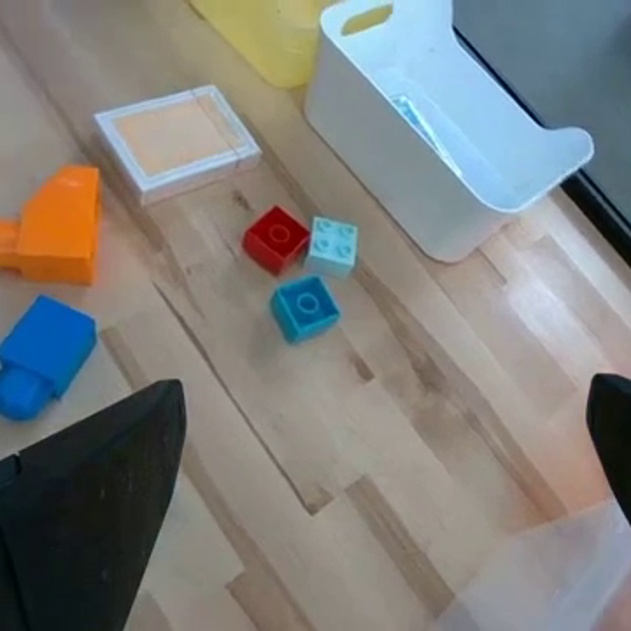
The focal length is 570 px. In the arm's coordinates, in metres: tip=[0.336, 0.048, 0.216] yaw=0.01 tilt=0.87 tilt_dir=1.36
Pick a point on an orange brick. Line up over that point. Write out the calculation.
Orange brick: at (41, 246)
Going straight down, the gripper lands at: (257, 540)
Gap right in the picture ≈ -0.133 m
Gap up in the picture ≈ 0.140 m
Picture right, in the arm's axes = (cos(yaw), sin(yaw)) = (cos(0.01), sin(0.01)) = (1.000, 0.010)
Picture up, in the arm's axes = (-sin(yaw), cos(yaw)) = (-0.010, 1.000)
Move = gap right * picture right + gap up * picture up = -0.133 * (1.000, 0.010) + 0.140 * (-0.010, 1.000) = (-0.134, 0.139) m
Goal = tip + move = (0.336, 0.048) + (-0.134, 0.139) = (0.202, 0.187) m
Distance to move = sqrt((-0.134)^2 + 0.139^2) = 0.193 m
Lined up already (within 0.02 m)? 0.193 >= 0.02, so no
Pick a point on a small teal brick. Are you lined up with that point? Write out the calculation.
Small teal brick: at (305, 309)
Going straight down, the gripper lands at: (257, 540)
Gap right in the picture ≈ 0.018 m
Gap up in the picture ≈ 0.138 m
Picture right, in the arm's axes = (cos(yaw), sin(yaw)) = (cos(0.01), sin(0.01)) = (1.000, 0.010)
Picture up, in the arm's axes = (-sin(yaw), cos(yaw)) = (-0.010, 1.000)
Move = gap right * picture right + gap up * picture up = 0.018 * (1.000, 0.010) + 0.138 * (-0.010, 1.000) = (0.017, 0.138) m
Goal = tip + move = (0.336, 0.048) + (0.017, 0.138) = (0.353, 0.186) m
Distance to move = sqrt(0.017^2 + 0.138^2) = 0.139 m
Lined up (within 0.02 m)? 0.139 >= 0.02, so no
